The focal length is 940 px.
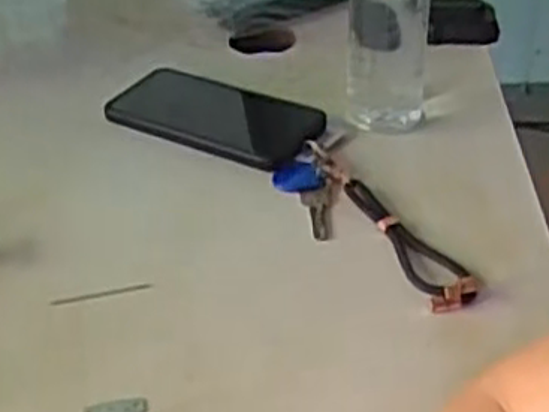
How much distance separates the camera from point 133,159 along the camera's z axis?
0.716 metres

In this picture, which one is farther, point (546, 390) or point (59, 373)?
point (59, 373)

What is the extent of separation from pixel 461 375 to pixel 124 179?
30.3cm

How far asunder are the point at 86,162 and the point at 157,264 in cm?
14.1

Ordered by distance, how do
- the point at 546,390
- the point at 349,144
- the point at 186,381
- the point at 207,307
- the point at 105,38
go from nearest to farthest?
the point at 546,390
the point at 186,381
the point at 207,307
the point at 349,144
the point at 105,38

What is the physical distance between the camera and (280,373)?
0.521 m

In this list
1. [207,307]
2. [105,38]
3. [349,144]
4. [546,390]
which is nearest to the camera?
[546,390]

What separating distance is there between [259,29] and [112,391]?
45.4 cm

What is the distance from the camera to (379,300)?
56.1cm

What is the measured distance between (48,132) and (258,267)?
0.809 ft

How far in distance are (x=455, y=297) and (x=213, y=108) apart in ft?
0.873

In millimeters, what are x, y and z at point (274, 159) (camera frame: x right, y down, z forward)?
(0, -34, 687)

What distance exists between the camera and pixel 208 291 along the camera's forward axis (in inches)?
22.93

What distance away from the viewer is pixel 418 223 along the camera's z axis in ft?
2.049

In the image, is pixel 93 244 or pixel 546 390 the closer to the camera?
pixel 546 390

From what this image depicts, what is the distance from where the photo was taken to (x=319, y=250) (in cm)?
61.0

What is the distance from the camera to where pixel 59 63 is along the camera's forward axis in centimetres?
79.2

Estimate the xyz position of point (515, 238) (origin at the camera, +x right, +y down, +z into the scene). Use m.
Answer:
(0.157, 0.022, 0.618)

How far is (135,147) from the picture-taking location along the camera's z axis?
72.2cm

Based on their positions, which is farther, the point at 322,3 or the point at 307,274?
the point at 322,3

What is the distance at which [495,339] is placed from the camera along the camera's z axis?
532 mm

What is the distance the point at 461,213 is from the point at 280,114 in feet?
0.540

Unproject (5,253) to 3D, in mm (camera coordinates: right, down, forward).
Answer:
(-176, 31, 606)
